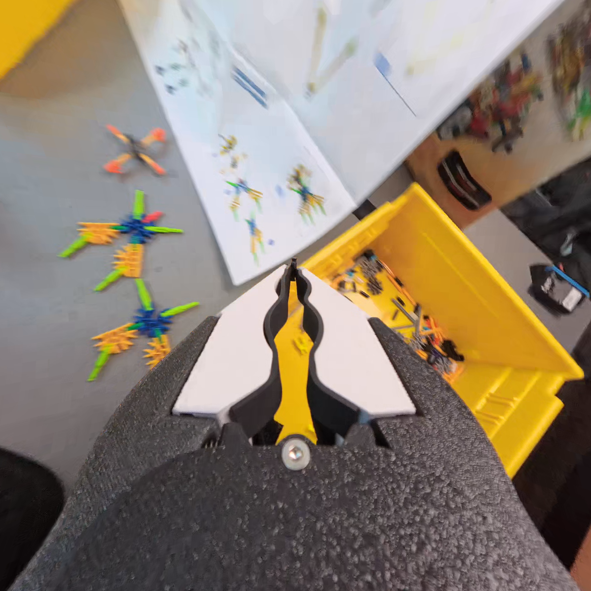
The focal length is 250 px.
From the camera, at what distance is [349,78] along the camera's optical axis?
18.7cm

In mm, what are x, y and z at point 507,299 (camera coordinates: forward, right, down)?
(218, 186, 3)

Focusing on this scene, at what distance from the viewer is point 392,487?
0.05 metres

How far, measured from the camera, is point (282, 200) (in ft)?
0.85

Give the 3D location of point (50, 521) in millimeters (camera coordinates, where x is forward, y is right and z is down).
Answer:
(209, -207, 191)

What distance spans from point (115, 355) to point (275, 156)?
0.26 metres

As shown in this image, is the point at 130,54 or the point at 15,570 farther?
the point at 130,54

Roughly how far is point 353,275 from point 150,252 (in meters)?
0.24

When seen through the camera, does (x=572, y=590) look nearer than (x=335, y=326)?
Yes

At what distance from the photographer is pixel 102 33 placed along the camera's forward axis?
1.070ft

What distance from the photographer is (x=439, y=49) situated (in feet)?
0.49

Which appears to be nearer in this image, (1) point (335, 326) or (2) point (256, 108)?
(1) point (335, 326)

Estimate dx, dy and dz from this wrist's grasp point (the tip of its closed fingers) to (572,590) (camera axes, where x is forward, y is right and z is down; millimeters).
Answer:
(-113, 44, 61)

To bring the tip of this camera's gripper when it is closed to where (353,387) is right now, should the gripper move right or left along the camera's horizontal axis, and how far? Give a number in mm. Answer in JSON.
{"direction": "right", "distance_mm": 16}

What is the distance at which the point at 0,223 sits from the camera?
0.26m

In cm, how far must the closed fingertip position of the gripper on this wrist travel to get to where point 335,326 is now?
6.7

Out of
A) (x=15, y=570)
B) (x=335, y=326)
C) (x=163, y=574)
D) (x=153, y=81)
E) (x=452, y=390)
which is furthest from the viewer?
(x=153, y=81)

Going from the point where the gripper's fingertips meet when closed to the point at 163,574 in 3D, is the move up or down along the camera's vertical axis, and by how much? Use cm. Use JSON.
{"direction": "down", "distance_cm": 5.7}

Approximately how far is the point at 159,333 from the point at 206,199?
0.538 ft

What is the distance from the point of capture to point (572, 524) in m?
0.23

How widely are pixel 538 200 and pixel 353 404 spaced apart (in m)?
1.80

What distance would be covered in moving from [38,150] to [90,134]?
0.189 feet

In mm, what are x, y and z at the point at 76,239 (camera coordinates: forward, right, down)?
(270, -239, -61)

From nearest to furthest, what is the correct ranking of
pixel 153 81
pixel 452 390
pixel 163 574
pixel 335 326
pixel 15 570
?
pixel 163 574, pixel 452 390, pixel 335 326, pixel 15 570, pixel 153 81

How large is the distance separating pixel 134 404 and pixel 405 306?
29.9cm

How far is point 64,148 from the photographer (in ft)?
0.95

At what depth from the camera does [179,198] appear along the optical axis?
0.974 feet
